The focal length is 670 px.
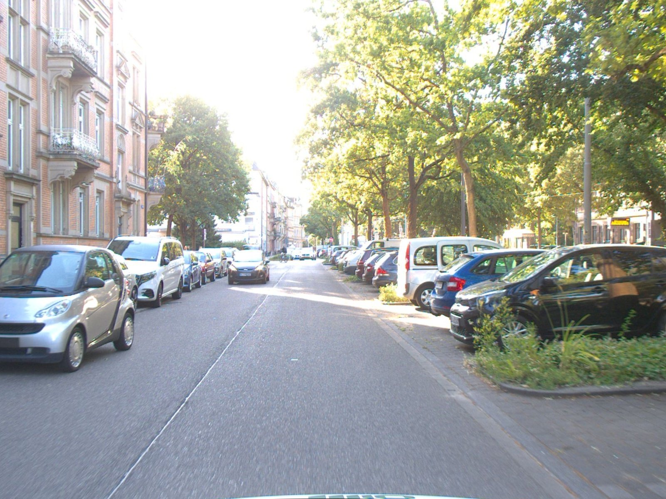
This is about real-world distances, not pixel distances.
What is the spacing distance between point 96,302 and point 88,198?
22887 mm

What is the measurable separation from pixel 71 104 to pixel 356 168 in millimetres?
15556

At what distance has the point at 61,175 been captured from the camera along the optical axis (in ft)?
83.0

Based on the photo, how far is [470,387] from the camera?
294 inches

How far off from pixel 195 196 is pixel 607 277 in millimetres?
51788

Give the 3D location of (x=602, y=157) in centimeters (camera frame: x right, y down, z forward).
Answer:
(1094, -356, 2737)

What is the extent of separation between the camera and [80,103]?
29.4 m

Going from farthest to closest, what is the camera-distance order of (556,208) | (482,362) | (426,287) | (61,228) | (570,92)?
(556,208) > (61,228) > (570,92) > (426,287) > (482,362)

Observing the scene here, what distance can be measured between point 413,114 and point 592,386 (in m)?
18.1

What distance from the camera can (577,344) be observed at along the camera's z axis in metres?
7.91

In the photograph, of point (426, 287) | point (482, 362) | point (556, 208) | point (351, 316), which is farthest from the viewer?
point (556, 208)

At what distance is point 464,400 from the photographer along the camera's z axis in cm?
694

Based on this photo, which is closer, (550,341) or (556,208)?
(550,341)

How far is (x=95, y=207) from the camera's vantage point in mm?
31180

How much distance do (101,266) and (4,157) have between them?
1445 cm

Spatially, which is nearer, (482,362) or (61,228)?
(482,362)

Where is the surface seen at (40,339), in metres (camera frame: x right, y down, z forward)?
(-3.57, 1.05, 8.17)

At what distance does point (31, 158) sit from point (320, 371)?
19207mm

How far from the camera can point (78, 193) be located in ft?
94.4

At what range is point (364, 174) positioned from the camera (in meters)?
43.7

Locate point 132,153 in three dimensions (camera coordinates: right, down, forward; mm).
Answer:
(-11365, -5213, 38063)

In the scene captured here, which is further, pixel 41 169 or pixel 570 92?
pixel 41 169

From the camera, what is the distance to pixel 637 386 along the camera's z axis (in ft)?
22.7
